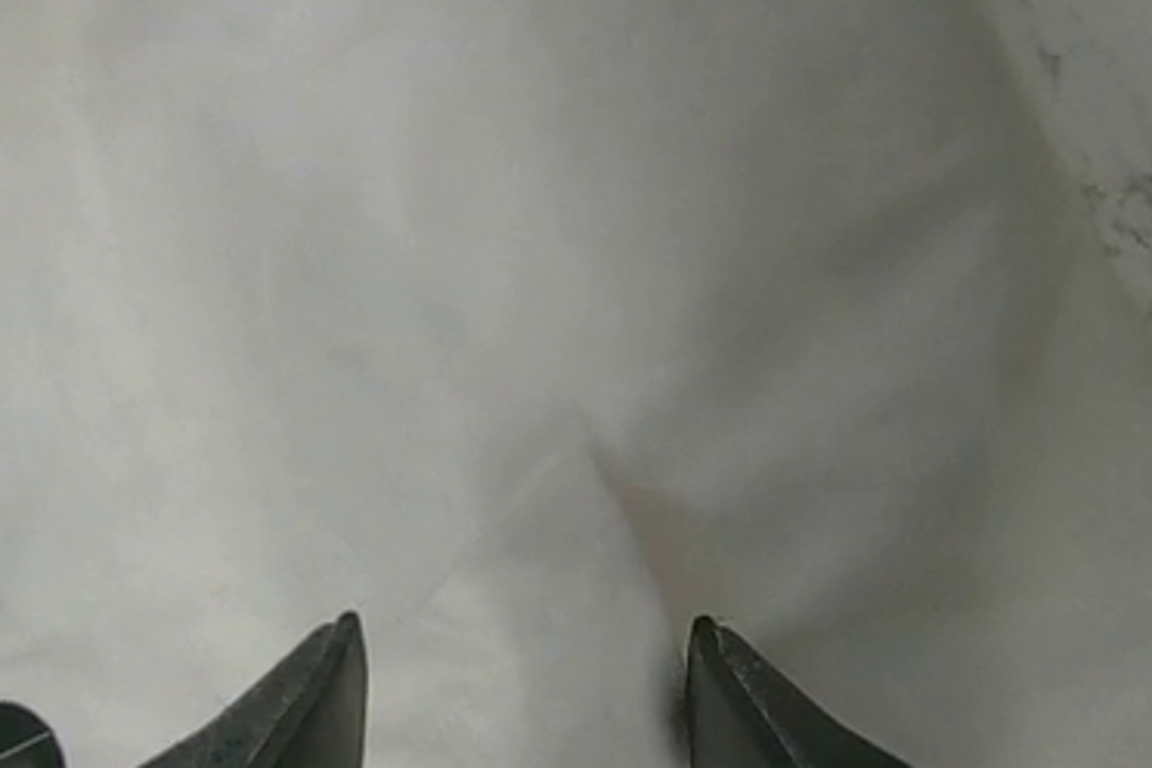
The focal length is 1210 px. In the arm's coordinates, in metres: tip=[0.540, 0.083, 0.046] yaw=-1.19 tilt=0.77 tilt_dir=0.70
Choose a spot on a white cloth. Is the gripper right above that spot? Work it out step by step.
White cloth: at (459, 190)
Where the gripper would land: (576, 609)
Offset right in the picture: about -0.016 m
Offset up in the picture: about 0.059 m
Picture right, in the arm's axes = (cos(yaw), sin(yaw)) = (cos(-1.19), sin(-1.19)) = (0.372, -0.928)
Picture up, in the arm's axes = (-sin(yaw), cos(yaw)) = (0.928, 0.372)
Move = offset right * picture right + offset up * picture up = -0.016 * (0.372, -0.928) + 0.059 * (0.928, 0.372) = (0.049, 0.037) m
Goal = tip + move = (0.540, 0.083) + (0.049, 0.037) = (0.589, 0.120) m
Distance to move = sqrt(0.049^2 + 0.037^2) = 0.061 m
Lined up (within 0.02 m)? 0.061 >= 0.02, so no
